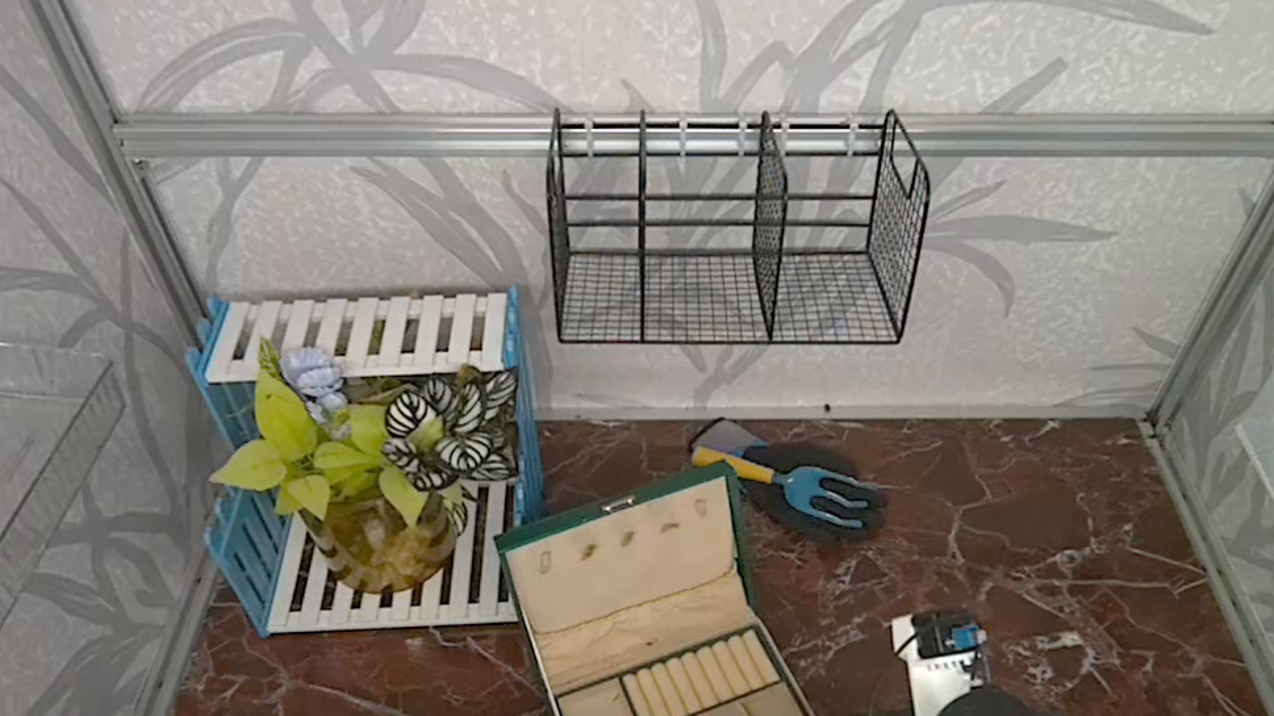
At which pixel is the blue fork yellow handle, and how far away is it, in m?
(805, 490), 1.120 m
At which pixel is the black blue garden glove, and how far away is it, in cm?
(721, 436), 119.8 cm
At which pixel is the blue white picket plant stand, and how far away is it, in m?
(372, 460), 0.851 m
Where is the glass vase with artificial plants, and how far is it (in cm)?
(376, 472), 84.9 cm
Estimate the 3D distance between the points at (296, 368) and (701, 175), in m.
0.46
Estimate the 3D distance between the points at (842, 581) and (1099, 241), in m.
0.48
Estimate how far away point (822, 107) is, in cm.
97.1
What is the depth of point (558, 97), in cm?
95.6
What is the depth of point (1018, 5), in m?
0.89
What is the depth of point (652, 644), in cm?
95.7
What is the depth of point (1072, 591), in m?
1.07
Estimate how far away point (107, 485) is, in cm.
99.2
